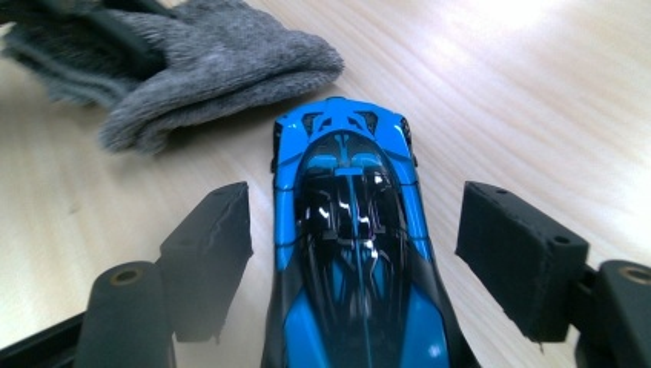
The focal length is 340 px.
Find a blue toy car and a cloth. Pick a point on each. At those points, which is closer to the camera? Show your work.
Blue toy car: pixel (363, 313), depth ~ 11.2 cm
Cloth: pixel (244, 63), depth ~ 16.7 cm
Compare the depths: 11.2 < 16.7
Closer to the camera: blue toy car
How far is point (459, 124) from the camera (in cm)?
19.4
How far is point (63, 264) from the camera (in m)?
0.151
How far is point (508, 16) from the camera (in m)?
0.250
